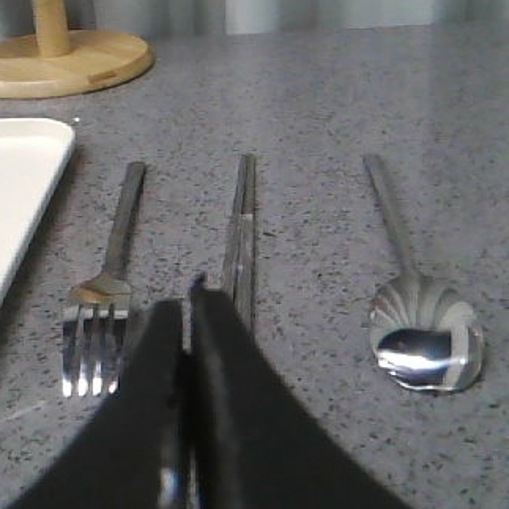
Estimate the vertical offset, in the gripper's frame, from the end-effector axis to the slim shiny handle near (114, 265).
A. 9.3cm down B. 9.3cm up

A.

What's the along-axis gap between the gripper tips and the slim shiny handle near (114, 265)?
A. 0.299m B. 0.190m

B.

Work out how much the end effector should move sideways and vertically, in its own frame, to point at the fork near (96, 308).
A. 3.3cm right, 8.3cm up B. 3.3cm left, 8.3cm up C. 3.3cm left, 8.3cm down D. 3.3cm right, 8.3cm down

C.

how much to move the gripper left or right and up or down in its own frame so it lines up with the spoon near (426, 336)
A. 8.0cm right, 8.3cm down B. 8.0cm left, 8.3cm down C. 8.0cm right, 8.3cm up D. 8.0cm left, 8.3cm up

A.

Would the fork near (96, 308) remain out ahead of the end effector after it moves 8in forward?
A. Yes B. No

B.

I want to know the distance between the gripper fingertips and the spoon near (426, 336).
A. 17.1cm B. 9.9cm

A.

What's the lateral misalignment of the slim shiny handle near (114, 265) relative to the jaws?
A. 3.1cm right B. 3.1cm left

B.

